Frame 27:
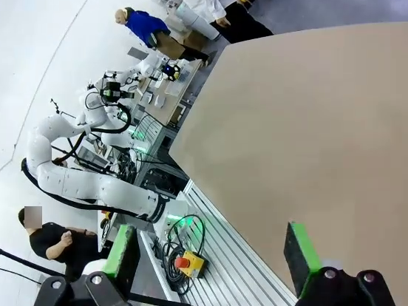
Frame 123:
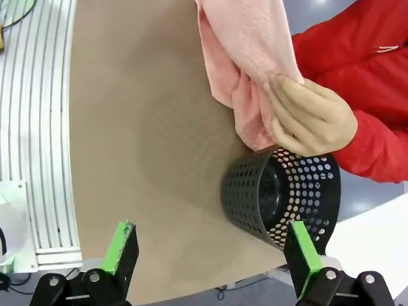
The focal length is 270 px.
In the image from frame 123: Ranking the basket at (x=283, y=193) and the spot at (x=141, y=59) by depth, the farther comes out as the basket at (x=283, y=193).
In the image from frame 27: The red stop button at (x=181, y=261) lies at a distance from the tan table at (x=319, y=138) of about 24.3 inches.
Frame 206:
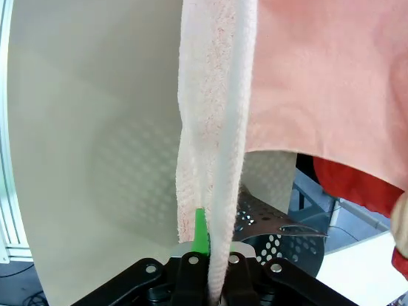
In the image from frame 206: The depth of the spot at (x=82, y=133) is 17.4 inches.
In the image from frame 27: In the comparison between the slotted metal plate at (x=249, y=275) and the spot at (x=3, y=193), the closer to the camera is the slotted metal plate at (x=249, y=275).
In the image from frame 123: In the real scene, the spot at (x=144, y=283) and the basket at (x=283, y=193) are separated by 16.8 inches, point to point.
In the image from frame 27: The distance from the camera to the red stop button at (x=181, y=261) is 34.0 inches.
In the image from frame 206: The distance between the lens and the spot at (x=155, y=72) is 17.9 inches.
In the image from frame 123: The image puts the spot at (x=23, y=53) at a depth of 23.4 inches.
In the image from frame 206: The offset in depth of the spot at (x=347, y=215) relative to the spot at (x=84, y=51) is 62.0 inches.
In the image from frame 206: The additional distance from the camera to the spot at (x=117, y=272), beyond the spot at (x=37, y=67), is 5.7 inches.
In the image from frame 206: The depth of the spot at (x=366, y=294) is 37.0 inches.
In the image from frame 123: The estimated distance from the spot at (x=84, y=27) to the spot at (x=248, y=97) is 16.8 inches.
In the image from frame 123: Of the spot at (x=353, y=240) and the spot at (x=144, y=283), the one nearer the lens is the spot at (x=144, y=283).
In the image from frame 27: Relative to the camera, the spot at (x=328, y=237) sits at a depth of 16.3 inches.
